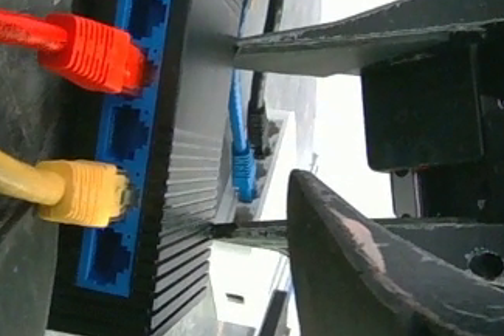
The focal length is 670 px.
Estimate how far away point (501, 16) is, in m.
0.206
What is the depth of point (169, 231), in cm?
16.9
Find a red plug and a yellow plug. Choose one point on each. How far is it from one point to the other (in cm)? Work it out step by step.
Red plug: pixel (96, 61), depth ≈ 14.1 cm
Yellow plug: pixel (92, 205), depth ≈ 13.5 cm
Gap in the image plane ≈ 2.9 cm
Depth gap = 14.1 - 13.5 = 0.6 cm
Distance = sqrt(gap in the image plane^2 + depth gap^2) = sqrt(2.9^2 + 0.6^2) = 3.0 cm
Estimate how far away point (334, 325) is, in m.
0.102
